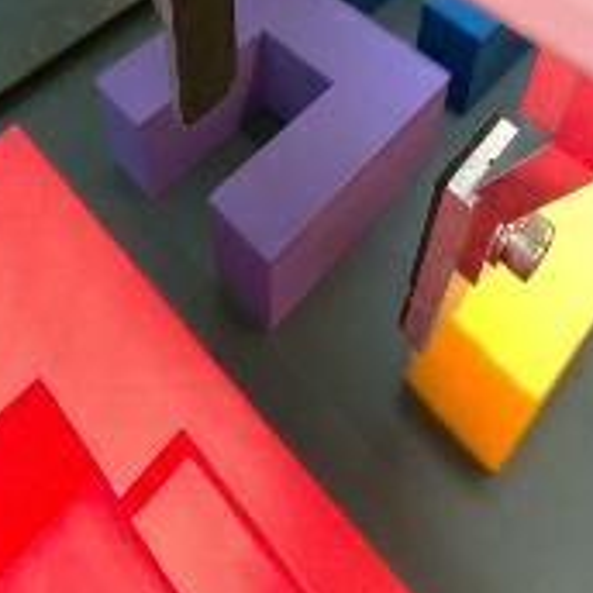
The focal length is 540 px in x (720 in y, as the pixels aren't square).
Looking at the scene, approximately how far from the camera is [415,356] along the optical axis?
0.174 meters

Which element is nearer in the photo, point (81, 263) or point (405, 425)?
point (81, 263)

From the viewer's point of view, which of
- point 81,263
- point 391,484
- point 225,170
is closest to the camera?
point 81,263

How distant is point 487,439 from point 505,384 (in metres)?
0.022

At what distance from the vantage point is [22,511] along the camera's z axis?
140mm

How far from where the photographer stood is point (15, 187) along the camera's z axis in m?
0.147

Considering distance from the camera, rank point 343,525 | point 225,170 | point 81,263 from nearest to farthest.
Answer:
point 343,525 < point 81,263 < point 225,170

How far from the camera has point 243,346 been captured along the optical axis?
0.189 metres

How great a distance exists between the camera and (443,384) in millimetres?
168

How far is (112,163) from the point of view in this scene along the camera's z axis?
23.0 centimetres

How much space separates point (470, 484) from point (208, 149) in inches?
5.67

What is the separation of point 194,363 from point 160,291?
8.2 cm

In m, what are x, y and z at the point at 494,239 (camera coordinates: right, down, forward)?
(0.038, -0.008, 0.105)

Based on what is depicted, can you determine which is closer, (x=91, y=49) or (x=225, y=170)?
(x=225, y=170)

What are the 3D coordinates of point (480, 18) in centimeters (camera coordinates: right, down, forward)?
(7.7, -8.7, 23.0)

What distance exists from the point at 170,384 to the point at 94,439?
0.018m

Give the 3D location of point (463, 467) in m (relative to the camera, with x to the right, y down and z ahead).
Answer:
(0.052, 0.040, 0.172)

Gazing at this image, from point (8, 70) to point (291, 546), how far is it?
219 mm

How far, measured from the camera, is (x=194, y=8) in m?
0.140

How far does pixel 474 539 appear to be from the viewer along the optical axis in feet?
0.529

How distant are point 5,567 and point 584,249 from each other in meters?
0.181

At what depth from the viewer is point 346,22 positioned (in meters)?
0.227

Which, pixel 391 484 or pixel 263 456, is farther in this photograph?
pixel 391 484
